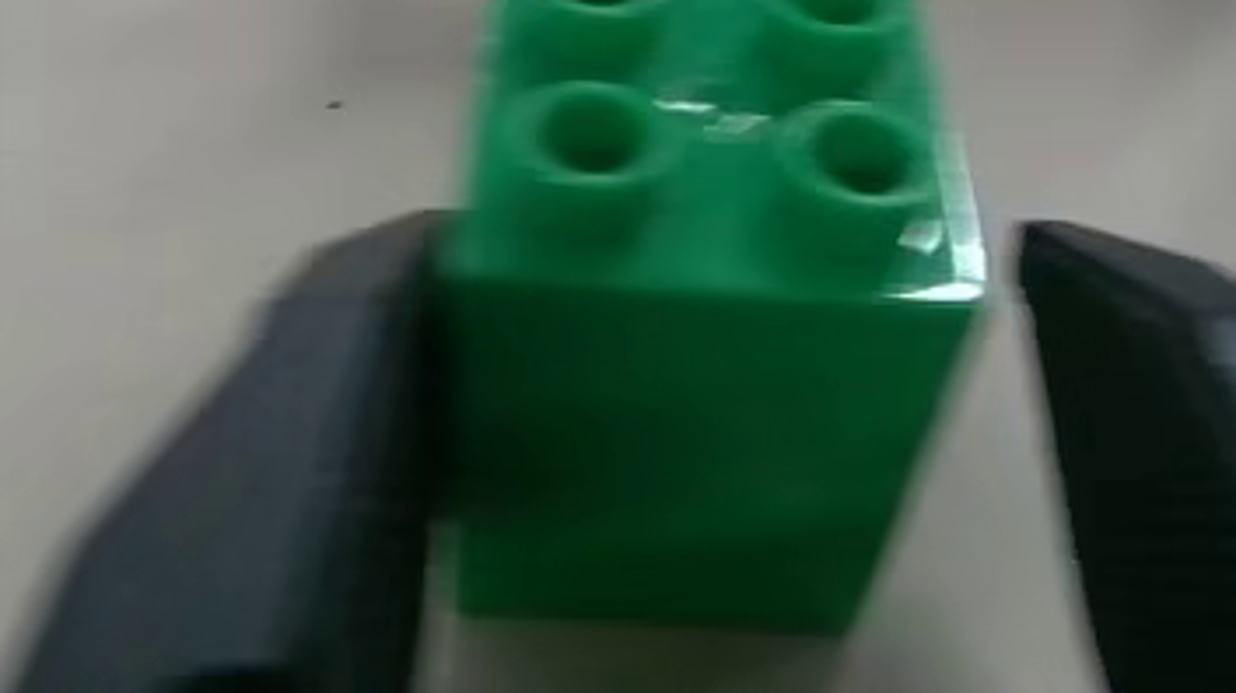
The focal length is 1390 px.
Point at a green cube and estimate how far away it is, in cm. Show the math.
Position in the image: (712, 260)
Endpoints: (442, 272), (981, 295)
Apparent size = √((981 - 442)² + (295 - 272)²) = 539 px
True size ≈ 3.2 cm
Depth = focal length · true size / apparent size = 1390 · 3.2 / 539 = 8.3 cm
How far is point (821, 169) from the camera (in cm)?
8.8
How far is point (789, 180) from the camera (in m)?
0.084
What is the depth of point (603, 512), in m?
0.100
